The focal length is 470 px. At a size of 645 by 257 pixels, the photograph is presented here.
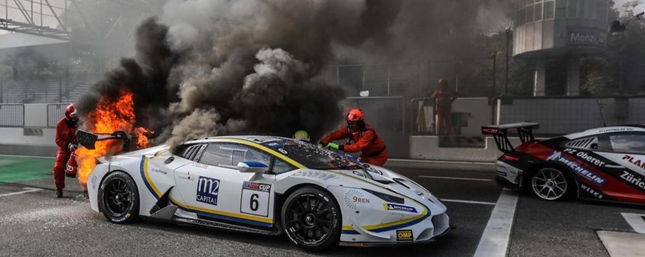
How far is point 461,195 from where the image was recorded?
24.5 feet

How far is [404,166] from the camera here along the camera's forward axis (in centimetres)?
1221

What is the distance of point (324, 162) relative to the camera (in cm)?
478

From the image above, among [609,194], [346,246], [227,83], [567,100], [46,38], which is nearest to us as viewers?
[346,246]

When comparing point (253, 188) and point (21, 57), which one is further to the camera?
point (21, 57)

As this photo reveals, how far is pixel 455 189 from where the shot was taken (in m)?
8.05

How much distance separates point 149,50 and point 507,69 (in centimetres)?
1016

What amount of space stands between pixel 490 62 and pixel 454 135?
8.43 feet

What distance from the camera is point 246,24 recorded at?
8.82 meters

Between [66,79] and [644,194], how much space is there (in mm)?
19729

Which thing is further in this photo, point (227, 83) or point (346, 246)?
point (227, 83)

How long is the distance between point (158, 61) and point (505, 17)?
10.6 m

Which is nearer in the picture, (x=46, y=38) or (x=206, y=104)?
(x=206, y=104)

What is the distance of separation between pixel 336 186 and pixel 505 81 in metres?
11.1

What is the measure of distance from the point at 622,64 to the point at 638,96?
14886 mm

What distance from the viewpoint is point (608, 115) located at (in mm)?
11992

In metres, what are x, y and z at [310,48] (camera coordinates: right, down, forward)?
(-0.23, -1.55, 9.17)

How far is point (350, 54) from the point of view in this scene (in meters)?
12.0

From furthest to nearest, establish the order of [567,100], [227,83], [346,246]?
1. [567,100]
2. [227,83]
3. [346,246]

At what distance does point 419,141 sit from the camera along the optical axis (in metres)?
13.2

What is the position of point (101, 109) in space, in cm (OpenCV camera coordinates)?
(-337, -30, 718)

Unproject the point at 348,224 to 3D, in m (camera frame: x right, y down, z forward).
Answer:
(0.22, 0.82, 4.04)

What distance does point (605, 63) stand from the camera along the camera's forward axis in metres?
28.3
